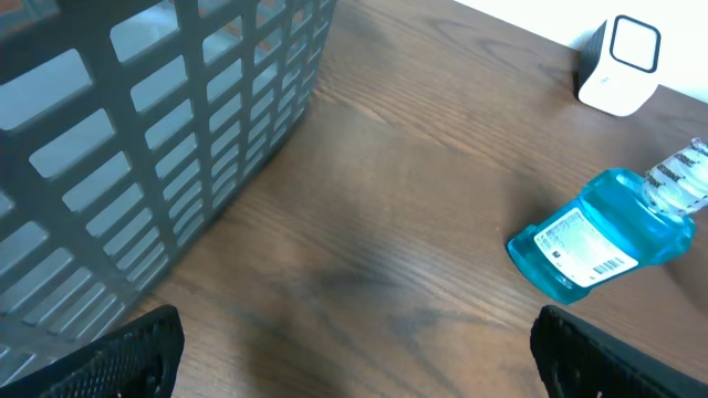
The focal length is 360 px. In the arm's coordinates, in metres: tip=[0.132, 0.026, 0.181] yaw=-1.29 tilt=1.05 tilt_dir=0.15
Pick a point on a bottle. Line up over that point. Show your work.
Bottle: pixel (623, 228)
Going straight down, the gripper lands at: (292, 393)
Error right in the image ≈ 0.217 m
Error up in the image ≈ 0.101 m
Image right, in the arm's axes = (cos(yaw), sin(yaw)) = (cos(-1.29), sin(-1.29)) = (0.277, -0.961)
Image up, in the arm's axes = (-sin(yaw), cos(yaw)) = (0.961, 0.277)
Move = error right × image right + error up × image up = 0.217 × (0.277, -0.961) + 0.101 × (0.961, 0.277) = (0.157, -0.181) m
New position = tip + move = (0.132, 0.026) + (0.157, -0.181) = (0.289, -0.155) m
Distance to move = √(0.157² + (-0.181)²) = 0.240 m
Lined up before moving (within 0.02 m)? 0.240 ≥ 0.02, so no
